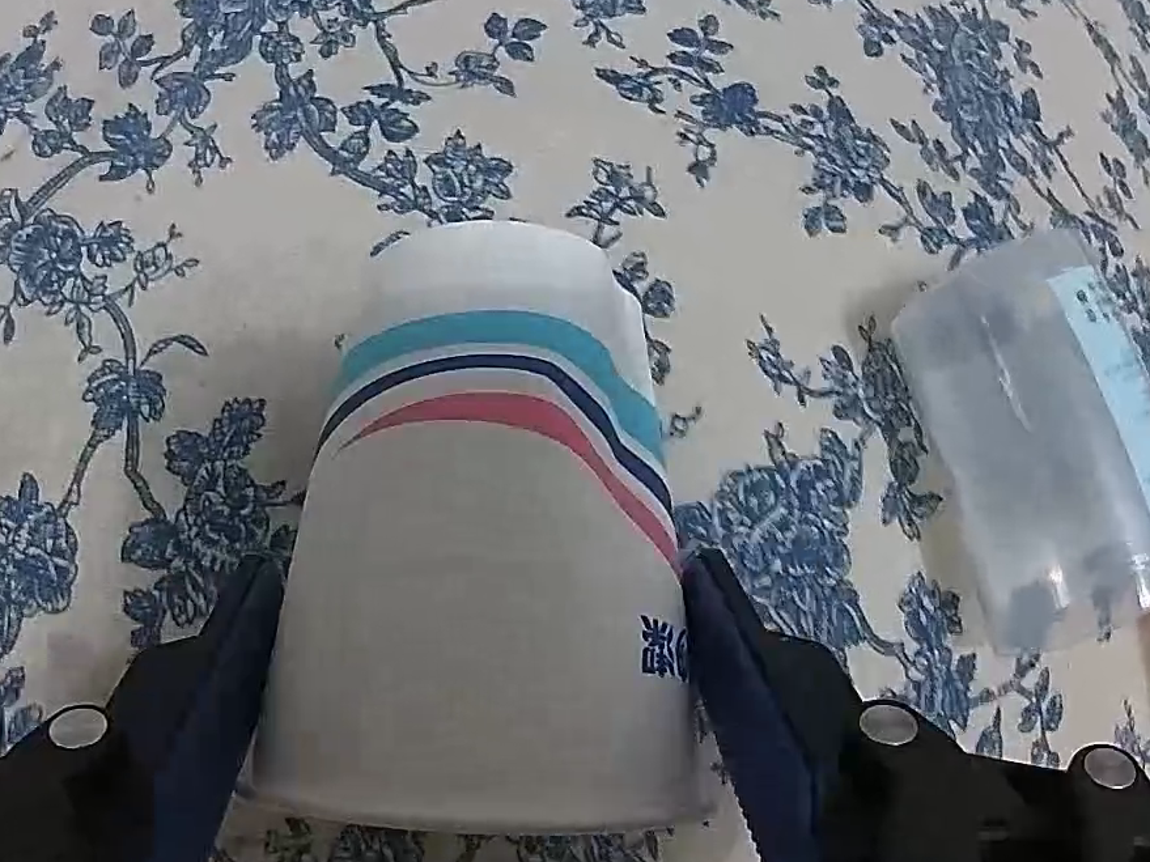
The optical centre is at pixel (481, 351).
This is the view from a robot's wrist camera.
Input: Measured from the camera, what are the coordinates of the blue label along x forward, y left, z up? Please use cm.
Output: (13.2, -12.4, 1.4)
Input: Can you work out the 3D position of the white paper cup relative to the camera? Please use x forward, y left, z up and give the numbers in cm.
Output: (8.8, 0.1, -3.5)
